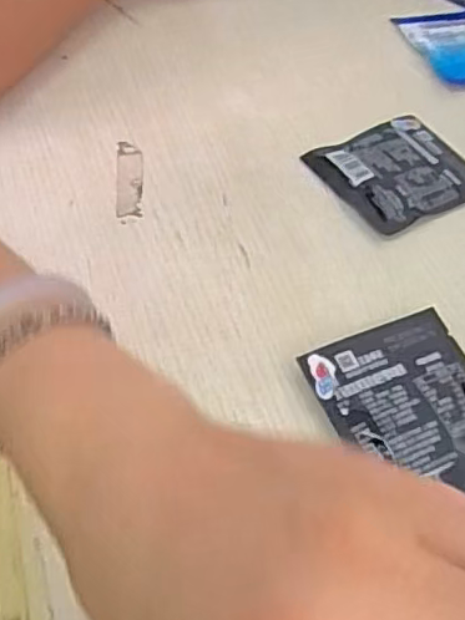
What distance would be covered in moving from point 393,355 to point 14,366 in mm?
226

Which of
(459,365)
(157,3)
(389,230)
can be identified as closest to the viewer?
(459,365)

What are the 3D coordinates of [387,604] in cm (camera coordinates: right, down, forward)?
(3.2, 6.0, 16.1)

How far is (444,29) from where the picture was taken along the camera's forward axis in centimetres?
59.1

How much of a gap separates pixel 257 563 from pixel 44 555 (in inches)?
7.50

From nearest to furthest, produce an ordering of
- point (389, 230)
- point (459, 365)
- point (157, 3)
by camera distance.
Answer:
1. point (459, 365)
2. point (389, 230)
3. point (157, 3)

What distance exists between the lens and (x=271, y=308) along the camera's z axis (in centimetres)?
41.6

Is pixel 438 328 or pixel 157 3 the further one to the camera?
pixel 157 3

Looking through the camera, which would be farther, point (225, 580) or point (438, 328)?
point (438, 328)

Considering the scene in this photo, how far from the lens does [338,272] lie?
432 millimetres

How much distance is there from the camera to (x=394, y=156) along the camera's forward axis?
48.8 centimetres

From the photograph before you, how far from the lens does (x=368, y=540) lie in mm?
167

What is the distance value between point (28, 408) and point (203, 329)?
19.6 centimetres

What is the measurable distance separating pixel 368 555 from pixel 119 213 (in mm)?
316

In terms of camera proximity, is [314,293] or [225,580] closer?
[225,580]

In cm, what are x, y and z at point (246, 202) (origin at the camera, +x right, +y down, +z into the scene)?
(0.9, -7.0, 45.7)

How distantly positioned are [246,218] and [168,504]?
28.9cm

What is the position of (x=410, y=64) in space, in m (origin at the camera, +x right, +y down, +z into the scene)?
(0.147, -0.202, 0.566)

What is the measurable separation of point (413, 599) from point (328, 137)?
1.263ft

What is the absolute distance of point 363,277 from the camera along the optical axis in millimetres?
429

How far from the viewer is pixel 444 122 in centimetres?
52.2

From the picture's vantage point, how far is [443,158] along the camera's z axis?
0.495 m

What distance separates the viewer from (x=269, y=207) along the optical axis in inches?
18.01
